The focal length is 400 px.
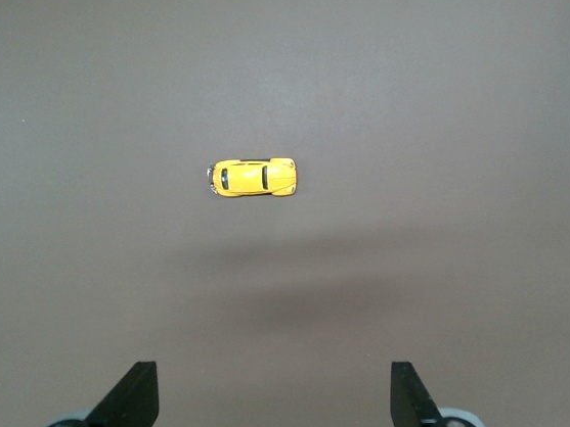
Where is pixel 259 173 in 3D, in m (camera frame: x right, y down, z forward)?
(-0.031, -0.049, 0.490)

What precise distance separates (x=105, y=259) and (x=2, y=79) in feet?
0.865

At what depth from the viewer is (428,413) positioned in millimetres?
112

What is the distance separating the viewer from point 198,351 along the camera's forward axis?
0.561 meters

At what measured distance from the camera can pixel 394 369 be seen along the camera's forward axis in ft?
0.493

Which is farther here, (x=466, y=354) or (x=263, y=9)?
(x=466, y=354)

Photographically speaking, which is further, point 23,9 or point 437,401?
point 437,401

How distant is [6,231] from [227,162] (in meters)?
0.321

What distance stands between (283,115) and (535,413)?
556mm

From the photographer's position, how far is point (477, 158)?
1.665 ft

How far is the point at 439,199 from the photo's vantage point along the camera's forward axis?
517 millimetres

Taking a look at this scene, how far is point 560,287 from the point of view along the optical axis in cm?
52.6

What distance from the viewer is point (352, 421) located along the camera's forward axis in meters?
0.567

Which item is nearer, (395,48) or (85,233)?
(395,48)

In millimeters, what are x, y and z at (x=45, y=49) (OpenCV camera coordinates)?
(-302, -207, 512)

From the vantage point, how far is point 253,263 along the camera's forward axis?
0.540 metres

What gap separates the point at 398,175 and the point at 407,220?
6.1cm

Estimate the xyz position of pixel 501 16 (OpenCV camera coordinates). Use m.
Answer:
(0.270, -0.245, 0.482)

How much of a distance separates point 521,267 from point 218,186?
42.1 cm

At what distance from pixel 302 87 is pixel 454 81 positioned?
194 millimetres

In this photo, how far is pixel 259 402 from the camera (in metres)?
0.568
